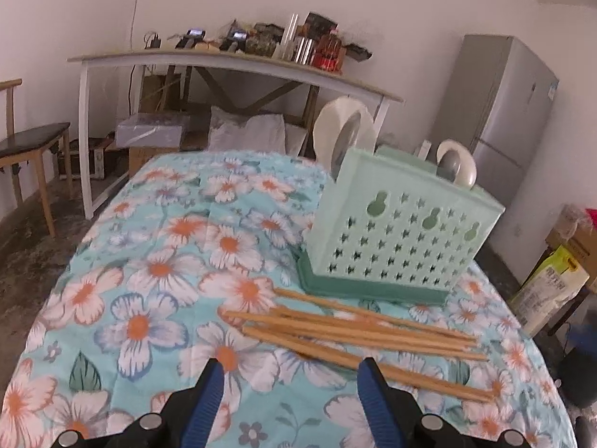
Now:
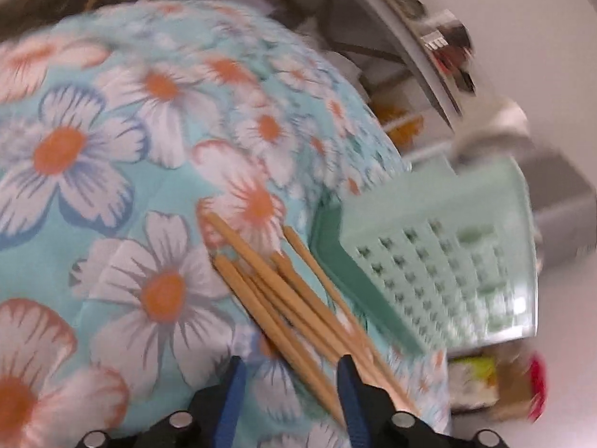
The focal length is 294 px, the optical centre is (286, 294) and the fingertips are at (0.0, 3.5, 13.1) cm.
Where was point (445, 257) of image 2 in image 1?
[378, 230]
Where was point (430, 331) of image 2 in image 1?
[430, 276]
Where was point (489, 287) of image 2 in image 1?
[428, 218]
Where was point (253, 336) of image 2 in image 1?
[287, 353]
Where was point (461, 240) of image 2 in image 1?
[374, 214]
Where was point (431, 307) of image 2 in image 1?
[409, 262]
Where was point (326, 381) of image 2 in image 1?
[353, 357]
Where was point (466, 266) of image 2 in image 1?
[396, 223]
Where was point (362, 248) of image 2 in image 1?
[330, 266]
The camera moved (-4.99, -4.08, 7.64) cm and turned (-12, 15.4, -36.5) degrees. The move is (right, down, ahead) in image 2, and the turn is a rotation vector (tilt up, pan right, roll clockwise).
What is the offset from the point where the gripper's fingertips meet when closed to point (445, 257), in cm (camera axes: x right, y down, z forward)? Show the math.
In image 1: (378, 230)
Lens distortion: too large to triangulate
Estimated depth ≈ 16.5 cm
Right of the camera ≈ 10.0 cm
Down from the camera ≈ -2.4 cm
From the fingertips = (right, down, depth) − fingertips = (10.0, -2.4, 16.5) − (0.0, 3.5, 13.1) = (10.0, -5.9, 3.4) cm
Between the fingers? no
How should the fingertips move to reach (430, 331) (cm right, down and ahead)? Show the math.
In image 1: (430, 276)
Lens distortion: significant, but it mostly cancels in the depth
With the camera's turn undone = (430, 276) rotated by (12, -15.4, 36.5) degrees = (349, 281)
Parallax in x = 349 − 430 = -81 px
Pixels from centre = 349 − 286 = 63 px
Depth = (focal length × move right − pixels from centre × move ahead) ÷ parallax = (294 × (-4.99) − 63 × 7.64) ÷ (-81) = (-1467.06 − 481.32) ÷ (-81) = -1948.38 ÷ (-81) = 24.1 cm
Right of the camera ≈ 12.9 cm
Down from the camera ≈ 3.3 cm
From the fingertips = (right, down, depth) − fingertips = (12.9, 3.3, 24.1) − (0.0, 3.5, 13.1) = (12.9, -0.2, 11.0) cm
Between the fingers? no
